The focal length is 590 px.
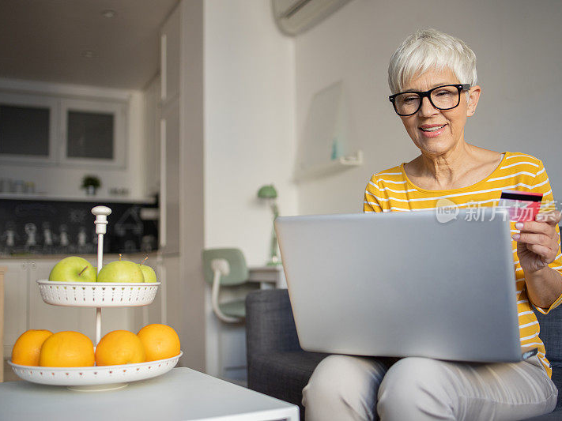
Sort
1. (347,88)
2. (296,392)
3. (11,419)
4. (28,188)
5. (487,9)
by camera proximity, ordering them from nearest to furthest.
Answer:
1. (11,419)
2. (296,392)
3. (487,9)
4. (347,88)
5. (28,188)

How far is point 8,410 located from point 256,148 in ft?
9.76

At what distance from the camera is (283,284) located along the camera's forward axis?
2991mm

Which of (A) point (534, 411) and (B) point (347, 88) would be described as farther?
(B) point (347, 88)

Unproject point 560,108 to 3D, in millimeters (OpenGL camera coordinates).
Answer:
(982, 358, -2042)

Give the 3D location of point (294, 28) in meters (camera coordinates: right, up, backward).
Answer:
(0.09, 1.18, -3.83)

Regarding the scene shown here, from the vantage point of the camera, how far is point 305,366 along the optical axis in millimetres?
1750

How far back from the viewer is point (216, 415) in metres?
0.87

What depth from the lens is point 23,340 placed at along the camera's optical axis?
1.08 meters

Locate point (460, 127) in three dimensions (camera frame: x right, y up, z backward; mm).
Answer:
(417, 193, -1357)

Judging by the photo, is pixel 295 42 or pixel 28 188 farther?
pixel 28 188

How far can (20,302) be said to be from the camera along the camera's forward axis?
4939 mm

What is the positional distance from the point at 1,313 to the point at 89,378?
171 cm

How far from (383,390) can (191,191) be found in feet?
9.88

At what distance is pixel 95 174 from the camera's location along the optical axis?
19.7 ft

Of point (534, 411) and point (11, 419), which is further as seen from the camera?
point (534, 411)

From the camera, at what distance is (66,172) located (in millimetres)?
5844

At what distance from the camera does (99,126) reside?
6014mm

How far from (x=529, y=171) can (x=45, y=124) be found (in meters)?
5.40

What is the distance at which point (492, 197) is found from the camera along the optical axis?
127 centimetres

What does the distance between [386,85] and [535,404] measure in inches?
85.6

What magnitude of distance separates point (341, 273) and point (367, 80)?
2370 millimetres

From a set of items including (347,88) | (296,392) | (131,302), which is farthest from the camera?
(347,88)
